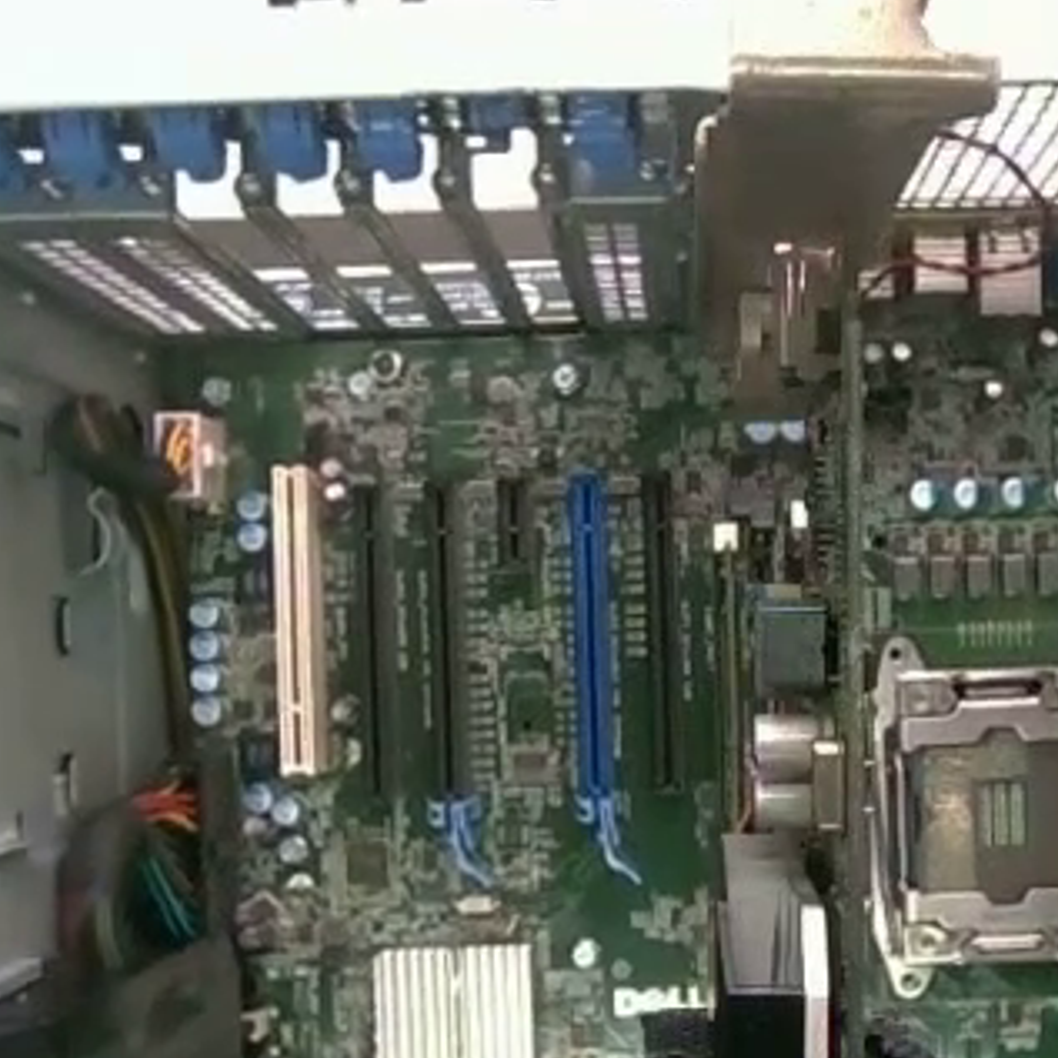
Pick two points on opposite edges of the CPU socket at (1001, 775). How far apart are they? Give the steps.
Physical size ≈ 8.3 cm
Edge pixels: (999, 673), (1007, 963)
Size in pixels = sqrt((1007 - 999)^2 + (963 - 673)^2) = 290 px
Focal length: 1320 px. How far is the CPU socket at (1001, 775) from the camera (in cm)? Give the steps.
Depth = focal length * physical size / size in pixels = 1320 * 8.3 / 290 = 37.8 cm
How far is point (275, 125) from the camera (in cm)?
25.2
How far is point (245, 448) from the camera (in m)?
0.376
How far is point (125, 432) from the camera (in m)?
0.336
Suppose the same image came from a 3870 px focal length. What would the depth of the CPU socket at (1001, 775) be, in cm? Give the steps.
Depth = focal length * physical size / size in pixels = 3870 * 8.3 / 290 = 110.8 cm
